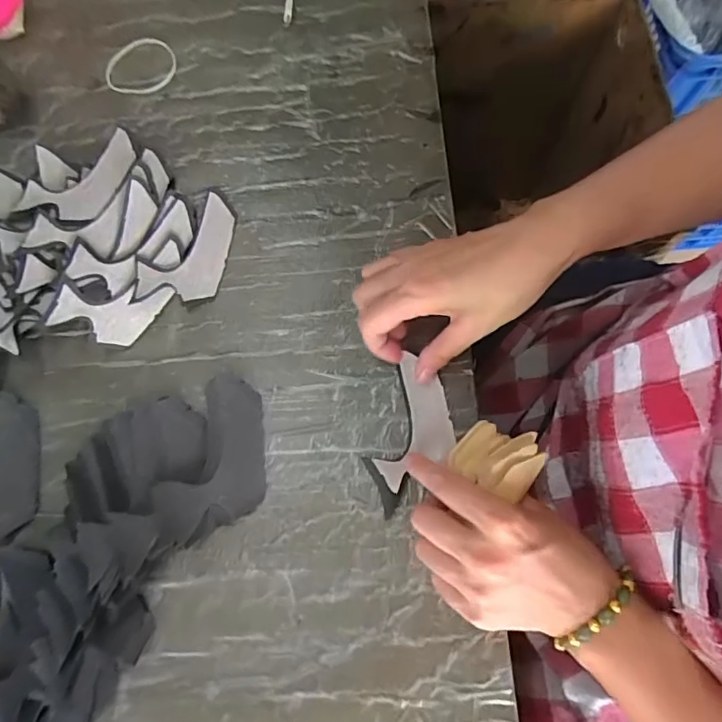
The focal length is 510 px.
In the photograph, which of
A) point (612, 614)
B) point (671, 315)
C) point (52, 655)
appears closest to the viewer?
point (671, 315)

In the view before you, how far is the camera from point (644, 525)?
0.29 m

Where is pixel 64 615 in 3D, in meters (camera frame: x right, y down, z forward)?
(-0.186, 0.160, 0.323)

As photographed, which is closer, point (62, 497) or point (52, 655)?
point (52, 655)

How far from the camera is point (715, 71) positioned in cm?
64.5

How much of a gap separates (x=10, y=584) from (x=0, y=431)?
109mm

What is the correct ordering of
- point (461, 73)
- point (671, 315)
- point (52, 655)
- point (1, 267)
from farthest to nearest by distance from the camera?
point (461, 73) > point (1, 267) > point (52, 655) > point (671, 315)

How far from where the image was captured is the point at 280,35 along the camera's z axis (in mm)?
451

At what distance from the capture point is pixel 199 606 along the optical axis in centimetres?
35.0

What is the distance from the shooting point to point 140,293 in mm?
382

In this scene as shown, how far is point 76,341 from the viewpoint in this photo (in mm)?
400

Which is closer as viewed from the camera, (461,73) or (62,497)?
(62,497)

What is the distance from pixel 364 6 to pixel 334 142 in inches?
5.41

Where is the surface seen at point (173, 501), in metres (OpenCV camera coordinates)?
(-0.129, 0.096, 0.352)

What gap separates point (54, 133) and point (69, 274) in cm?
15.9

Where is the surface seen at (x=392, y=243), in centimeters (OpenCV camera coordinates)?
(2.4, -9.2, 40.3)

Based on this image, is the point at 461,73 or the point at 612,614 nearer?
the point at 612,614

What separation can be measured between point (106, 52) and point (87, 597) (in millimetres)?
447

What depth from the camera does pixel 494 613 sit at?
29.2 cm

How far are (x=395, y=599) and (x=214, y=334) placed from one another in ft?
0.75

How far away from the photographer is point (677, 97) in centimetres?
68.0

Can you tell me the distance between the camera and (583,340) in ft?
1.35

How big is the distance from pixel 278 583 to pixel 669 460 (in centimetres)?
25.1
